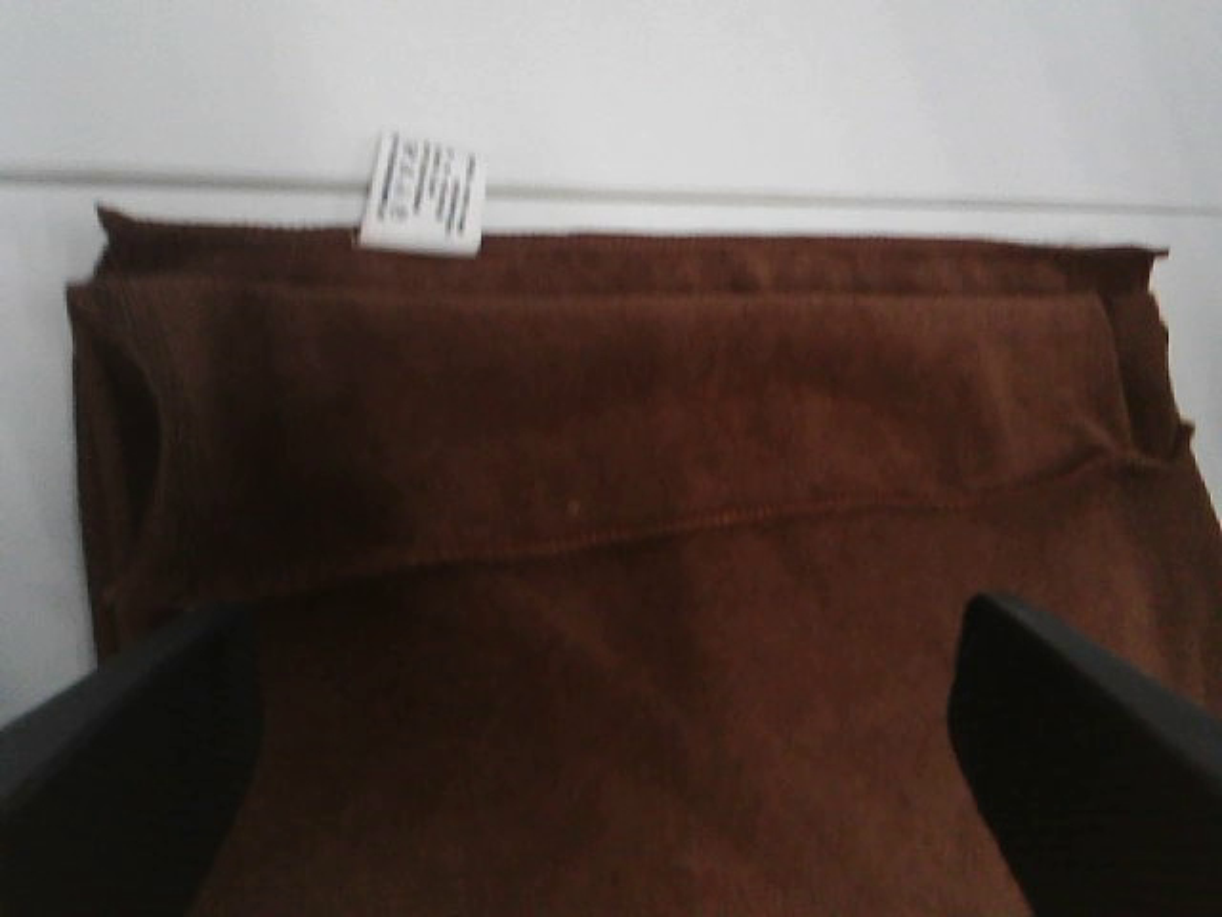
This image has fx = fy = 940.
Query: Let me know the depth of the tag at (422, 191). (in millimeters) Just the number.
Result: 219
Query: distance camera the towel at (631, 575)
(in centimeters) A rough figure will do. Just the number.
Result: 22
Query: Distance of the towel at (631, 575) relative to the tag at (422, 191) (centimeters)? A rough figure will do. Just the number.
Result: 10
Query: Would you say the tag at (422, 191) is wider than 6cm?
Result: No.
